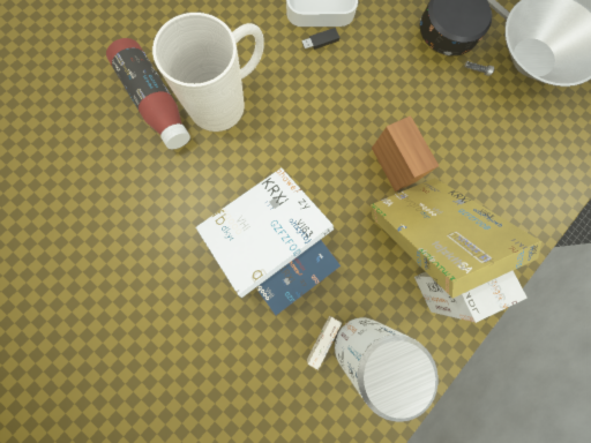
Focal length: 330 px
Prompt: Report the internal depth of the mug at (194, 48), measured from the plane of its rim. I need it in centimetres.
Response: 10.3

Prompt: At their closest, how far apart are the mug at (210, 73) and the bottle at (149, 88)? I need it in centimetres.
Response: 0.7

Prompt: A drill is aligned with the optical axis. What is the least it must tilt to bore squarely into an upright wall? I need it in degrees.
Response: 80

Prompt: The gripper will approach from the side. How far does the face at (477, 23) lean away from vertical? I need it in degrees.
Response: 90

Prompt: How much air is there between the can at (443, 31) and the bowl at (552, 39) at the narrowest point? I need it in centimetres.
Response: 1.7

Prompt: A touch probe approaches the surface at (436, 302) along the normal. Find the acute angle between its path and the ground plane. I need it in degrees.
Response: 0

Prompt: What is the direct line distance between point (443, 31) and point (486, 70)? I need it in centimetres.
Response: 8.1

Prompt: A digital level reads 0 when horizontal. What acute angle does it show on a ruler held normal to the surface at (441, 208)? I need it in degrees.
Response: 43

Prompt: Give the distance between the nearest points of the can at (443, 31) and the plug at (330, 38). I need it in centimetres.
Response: 11.3

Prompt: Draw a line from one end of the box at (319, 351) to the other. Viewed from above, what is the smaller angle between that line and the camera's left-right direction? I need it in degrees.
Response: 61

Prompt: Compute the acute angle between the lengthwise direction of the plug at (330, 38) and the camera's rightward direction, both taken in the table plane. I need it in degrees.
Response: 22

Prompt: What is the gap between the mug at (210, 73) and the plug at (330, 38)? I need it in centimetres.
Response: 7.2

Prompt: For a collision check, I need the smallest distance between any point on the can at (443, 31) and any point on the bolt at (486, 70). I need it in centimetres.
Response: 1.2

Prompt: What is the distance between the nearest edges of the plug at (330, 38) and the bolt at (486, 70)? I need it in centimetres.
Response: 17.3

